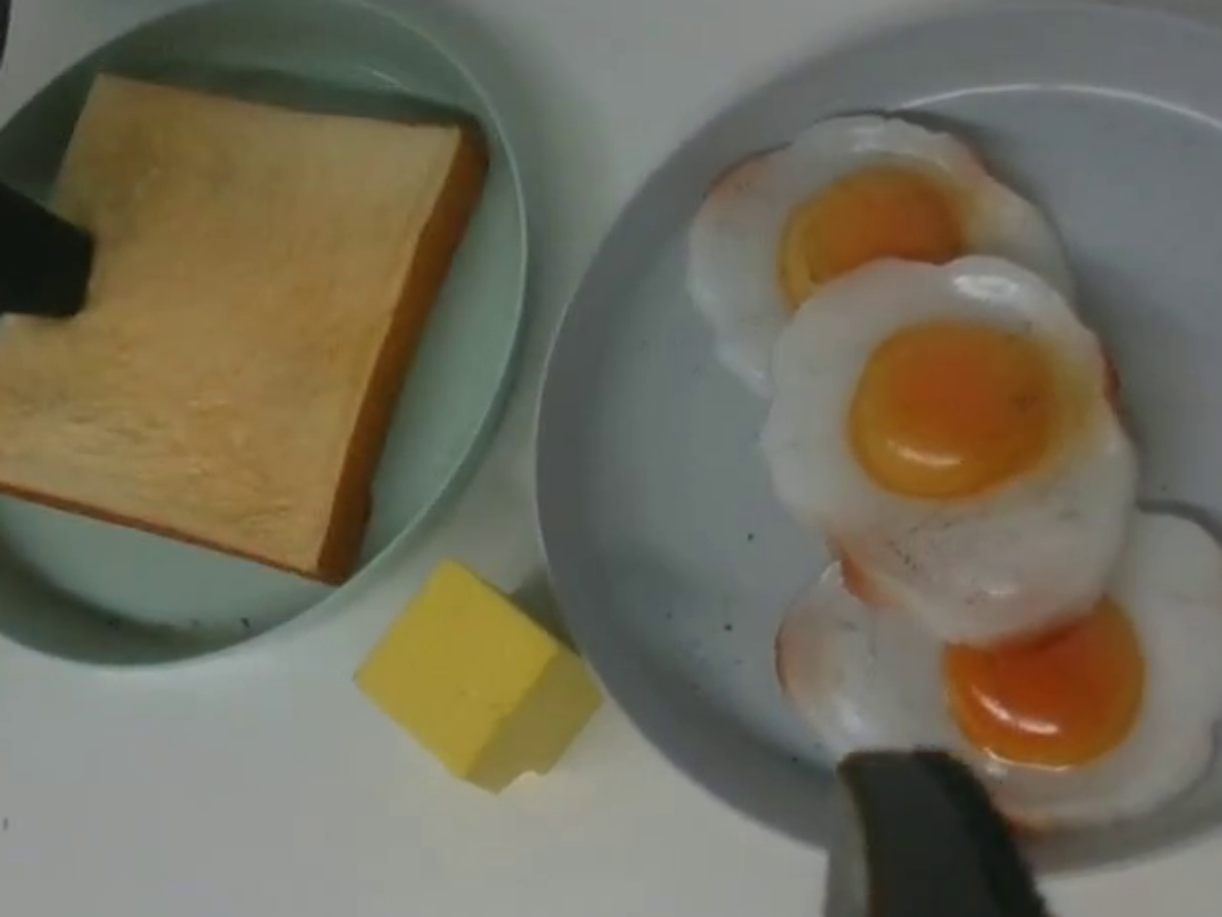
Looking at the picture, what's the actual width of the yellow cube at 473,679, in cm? ~4.6 centimeters
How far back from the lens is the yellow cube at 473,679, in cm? ~37.0 centimeters
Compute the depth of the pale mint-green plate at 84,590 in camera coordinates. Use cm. ~46.1 centimeters
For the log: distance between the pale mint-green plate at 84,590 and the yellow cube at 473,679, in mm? ~134 millimeters
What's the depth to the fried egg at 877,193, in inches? ~15.5 inches
